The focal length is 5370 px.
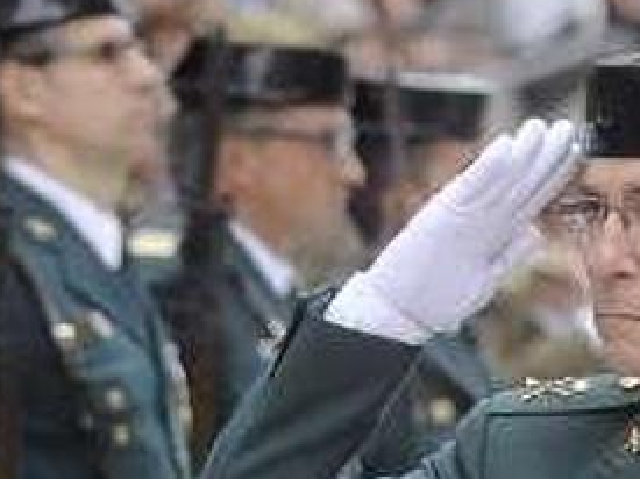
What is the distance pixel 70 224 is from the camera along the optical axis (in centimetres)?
930

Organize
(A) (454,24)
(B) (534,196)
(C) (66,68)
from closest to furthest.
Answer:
(B) (534,196), (C) (66,68), (A) (454,24)

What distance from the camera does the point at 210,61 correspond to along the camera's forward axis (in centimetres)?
1023

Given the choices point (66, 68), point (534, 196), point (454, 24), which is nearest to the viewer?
point (534, 196)

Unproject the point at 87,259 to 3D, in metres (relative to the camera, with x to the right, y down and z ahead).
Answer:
(-0.40, 0.03, 9.28)

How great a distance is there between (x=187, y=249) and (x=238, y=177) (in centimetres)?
40

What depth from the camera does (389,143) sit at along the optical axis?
36.6 feet

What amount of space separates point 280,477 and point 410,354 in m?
0.19

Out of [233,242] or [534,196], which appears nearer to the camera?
[534,196]

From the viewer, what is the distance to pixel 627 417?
18.8ft

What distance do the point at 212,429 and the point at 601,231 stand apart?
4.42m

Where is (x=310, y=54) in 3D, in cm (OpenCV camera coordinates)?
(-2, -36, 1050)

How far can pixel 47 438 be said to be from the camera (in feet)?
30.1

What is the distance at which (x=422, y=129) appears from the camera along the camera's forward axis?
36.7 feet

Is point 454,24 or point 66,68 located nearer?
point 66,68

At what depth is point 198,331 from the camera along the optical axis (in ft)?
32.7

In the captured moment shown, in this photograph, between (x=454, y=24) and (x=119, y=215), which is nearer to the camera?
(x=119, y=215)

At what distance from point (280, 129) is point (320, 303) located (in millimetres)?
4685

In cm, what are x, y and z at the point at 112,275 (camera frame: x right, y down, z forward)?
(-36, 6, 931)

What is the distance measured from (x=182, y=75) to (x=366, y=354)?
500 cm

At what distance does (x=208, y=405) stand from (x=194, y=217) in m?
0.35

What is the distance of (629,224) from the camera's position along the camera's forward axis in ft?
18.3

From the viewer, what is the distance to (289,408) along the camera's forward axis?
222 inches
